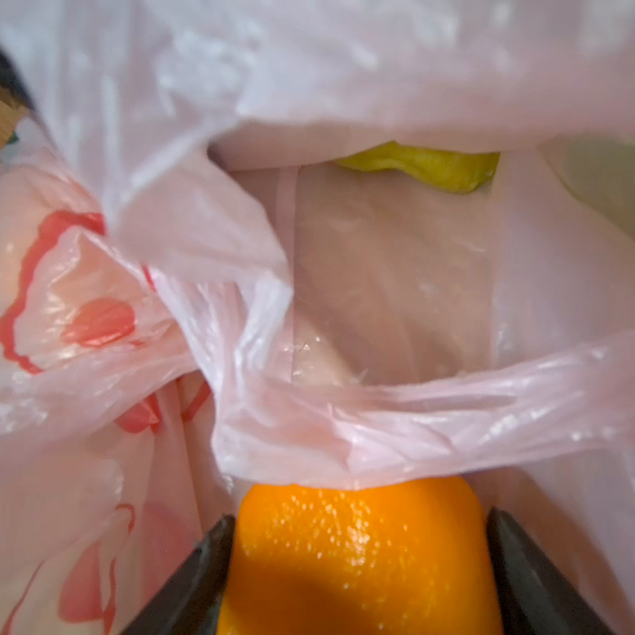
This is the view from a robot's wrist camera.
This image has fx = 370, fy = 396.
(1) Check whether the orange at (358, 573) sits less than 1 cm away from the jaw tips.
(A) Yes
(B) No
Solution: B
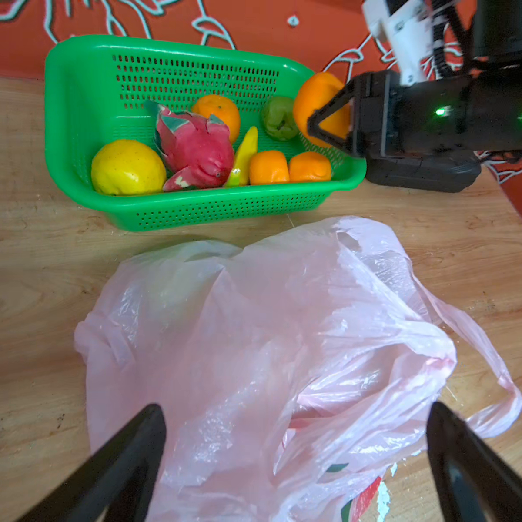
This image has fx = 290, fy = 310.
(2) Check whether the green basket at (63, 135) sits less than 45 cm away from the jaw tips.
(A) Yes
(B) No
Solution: A
